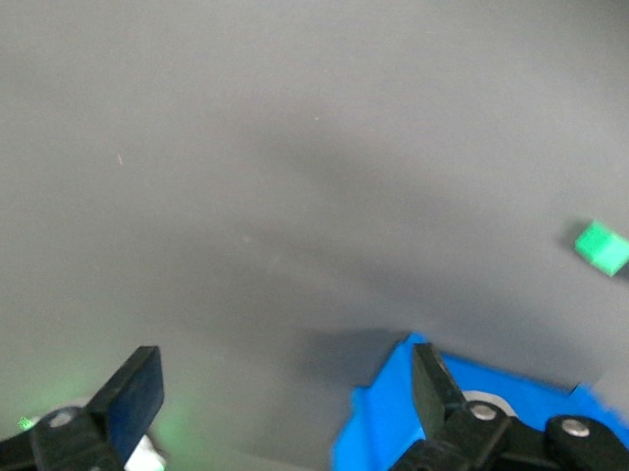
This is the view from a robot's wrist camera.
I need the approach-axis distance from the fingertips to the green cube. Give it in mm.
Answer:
about 306 millimetres
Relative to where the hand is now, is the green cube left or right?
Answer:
right
